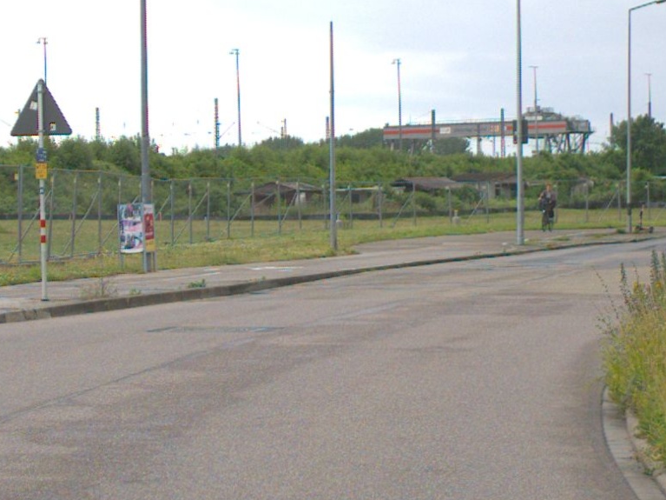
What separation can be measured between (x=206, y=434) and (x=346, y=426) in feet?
3.15

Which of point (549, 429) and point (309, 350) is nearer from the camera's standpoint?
point (549, 429)

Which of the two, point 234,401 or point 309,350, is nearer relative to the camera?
point 234,401

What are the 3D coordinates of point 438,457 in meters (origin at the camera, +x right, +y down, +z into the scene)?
(0.57, 1.10, 15.96)

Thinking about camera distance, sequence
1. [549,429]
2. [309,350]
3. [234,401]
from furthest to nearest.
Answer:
[309,350] → [234,401] → [549,429]

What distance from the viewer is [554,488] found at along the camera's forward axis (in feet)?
46.8

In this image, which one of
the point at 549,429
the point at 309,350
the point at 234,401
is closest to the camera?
the point at 549,429

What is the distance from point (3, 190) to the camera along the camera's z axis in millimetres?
53191

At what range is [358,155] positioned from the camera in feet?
230

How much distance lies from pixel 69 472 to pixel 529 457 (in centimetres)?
249

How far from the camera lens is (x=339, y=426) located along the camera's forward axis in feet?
57.3

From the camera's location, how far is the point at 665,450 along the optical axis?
53.3 ft

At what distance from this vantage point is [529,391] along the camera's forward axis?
2058cm

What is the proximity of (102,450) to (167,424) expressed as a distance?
166 centimetres

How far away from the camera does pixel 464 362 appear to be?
77.6 feet

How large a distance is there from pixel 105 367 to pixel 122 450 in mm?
6746

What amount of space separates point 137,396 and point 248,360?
3745 millimetres

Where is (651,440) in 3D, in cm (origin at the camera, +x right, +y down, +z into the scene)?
(181, 108, 1704)

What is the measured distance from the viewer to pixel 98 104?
38.5 metres

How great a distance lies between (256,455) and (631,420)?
10.3 ft

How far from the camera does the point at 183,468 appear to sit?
15.2 m

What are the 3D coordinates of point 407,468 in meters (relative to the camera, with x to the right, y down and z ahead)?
(0.38, 1.11, 15.22)
